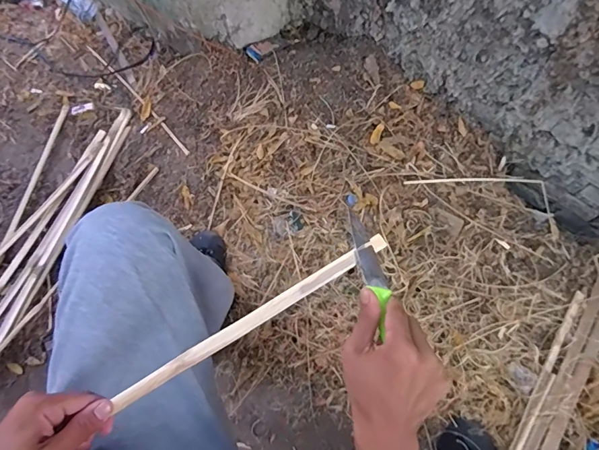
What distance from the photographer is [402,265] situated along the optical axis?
898 mm

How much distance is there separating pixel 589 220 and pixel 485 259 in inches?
12.46

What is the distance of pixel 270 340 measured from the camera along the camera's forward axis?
2.804ft

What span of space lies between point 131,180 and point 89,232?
0.606m

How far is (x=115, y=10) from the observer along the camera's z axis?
1.230 meters

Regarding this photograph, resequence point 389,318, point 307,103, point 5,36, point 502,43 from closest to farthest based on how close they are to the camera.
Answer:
point 389,318, point 502,43, point 307,103, point 5,36

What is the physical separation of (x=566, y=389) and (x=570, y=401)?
0.021 meters

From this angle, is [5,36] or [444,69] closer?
[444,69]

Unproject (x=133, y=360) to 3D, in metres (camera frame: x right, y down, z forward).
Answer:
(-0.179, 0.145, 0.453)

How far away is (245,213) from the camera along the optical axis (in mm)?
956

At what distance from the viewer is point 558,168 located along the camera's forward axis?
0.931 meters

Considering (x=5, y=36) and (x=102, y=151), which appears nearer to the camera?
(x=102, y=151)

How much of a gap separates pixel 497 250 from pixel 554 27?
16.69 inches

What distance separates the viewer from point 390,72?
101.3cm

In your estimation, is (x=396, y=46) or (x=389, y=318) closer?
(x=389, y=318)

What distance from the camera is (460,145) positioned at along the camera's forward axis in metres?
0.979

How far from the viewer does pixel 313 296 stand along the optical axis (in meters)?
0.879

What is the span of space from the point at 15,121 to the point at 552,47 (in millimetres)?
1255

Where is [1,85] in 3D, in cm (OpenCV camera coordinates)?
(-81.6, -38.3, 115.3)

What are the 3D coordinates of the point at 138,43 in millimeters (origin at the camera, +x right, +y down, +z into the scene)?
(-443, -501, 1162)

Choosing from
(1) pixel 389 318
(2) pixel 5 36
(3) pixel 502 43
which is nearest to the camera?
(1) pixel 389 318

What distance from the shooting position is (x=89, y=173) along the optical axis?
101.0 centimetres

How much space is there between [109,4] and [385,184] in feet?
3.262
